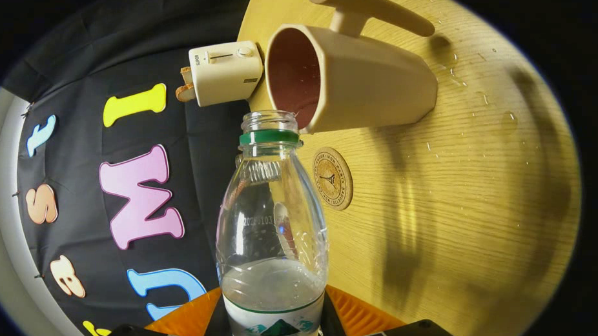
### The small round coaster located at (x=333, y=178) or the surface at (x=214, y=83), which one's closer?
The small round coaster located at (x=333, y=178)

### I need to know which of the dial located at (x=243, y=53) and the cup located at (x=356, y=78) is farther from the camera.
The dial

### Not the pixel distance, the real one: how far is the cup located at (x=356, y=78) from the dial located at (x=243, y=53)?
389 mm

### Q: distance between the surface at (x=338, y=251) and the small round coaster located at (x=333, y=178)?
133 mm

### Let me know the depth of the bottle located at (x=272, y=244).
86 mm

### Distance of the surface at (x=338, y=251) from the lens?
305 mm

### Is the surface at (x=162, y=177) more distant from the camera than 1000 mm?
No

